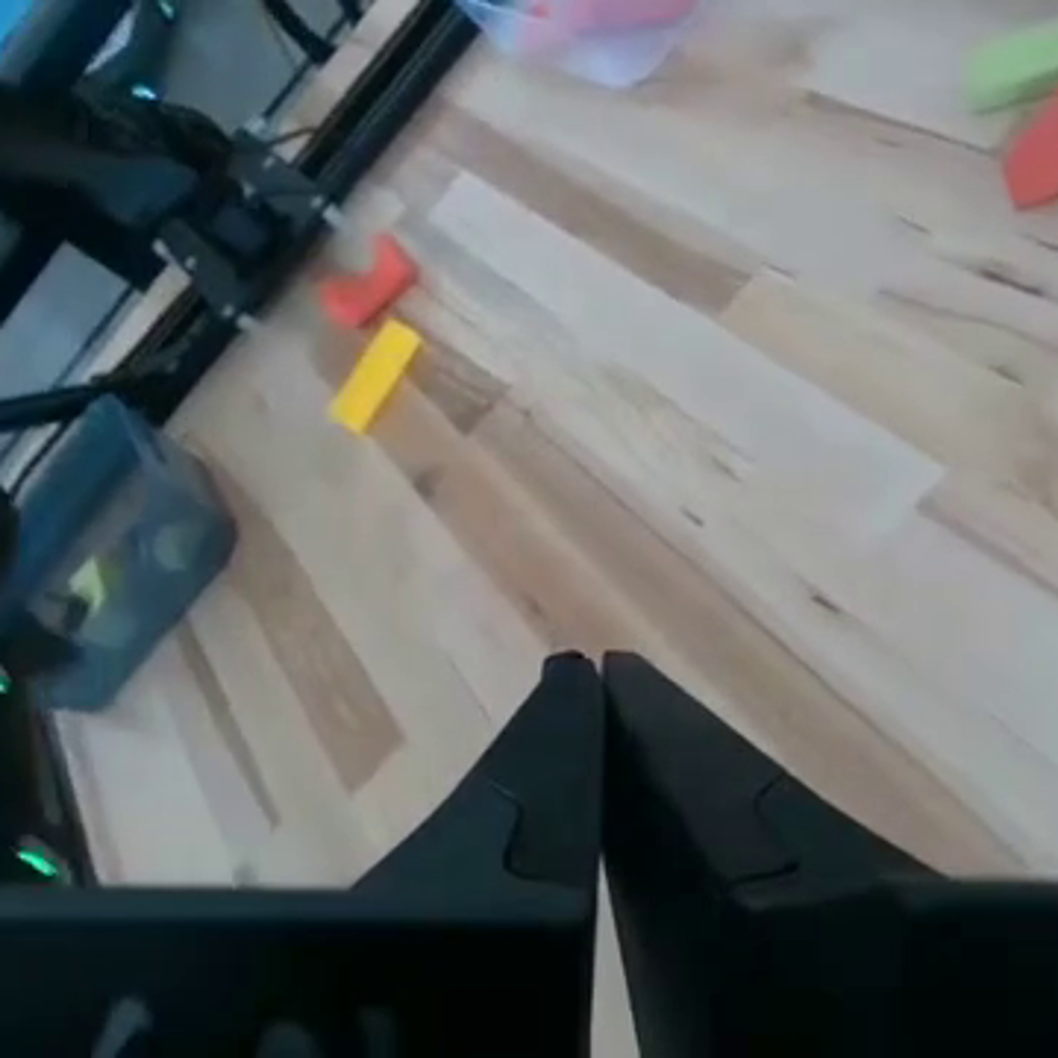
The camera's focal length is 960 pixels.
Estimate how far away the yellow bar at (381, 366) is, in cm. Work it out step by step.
Physical size ≈ 7.6 cm
Opposite edges: (343, 425), (407, 326)
Size in the image = sqrt((407 - 343)^2 + (425 - 326)^2) = 118 px
Depth = focal length * physical size / size in the image = 960 * 7.6 / 118 = 61.8 cm
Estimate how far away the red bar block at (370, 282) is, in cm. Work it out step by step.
Physical size ≈ 6.6 cm
Opposite edges: (333, 315), (404, 253)
Size in the image = sqrt((404 - 333)^2 + (315 - 253)^2) = 94 px
Depth = focal length * physical size / size in the image = 960 * 6.6 / 94 = 67.4 cm
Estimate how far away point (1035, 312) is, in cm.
38.9
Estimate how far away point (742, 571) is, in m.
0.42
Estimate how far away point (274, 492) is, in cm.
65.1
